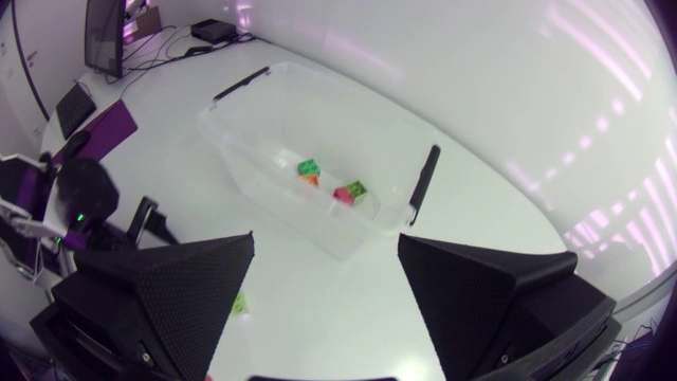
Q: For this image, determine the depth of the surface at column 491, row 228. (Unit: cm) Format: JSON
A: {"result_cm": 45.6}
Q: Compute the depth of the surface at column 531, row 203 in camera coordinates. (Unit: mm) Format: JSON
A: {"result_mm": 526}
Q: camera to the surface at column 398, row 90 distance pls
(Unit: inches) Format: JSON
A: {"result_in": 25.0}
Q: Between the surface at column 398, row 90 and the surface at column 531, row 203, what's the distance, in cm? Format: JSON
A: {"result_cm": 53.2}
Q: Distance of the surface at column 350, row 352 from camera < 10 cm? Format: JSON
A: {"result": false}
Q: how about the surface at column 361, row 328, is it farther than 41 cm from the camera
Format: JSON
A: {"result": false}
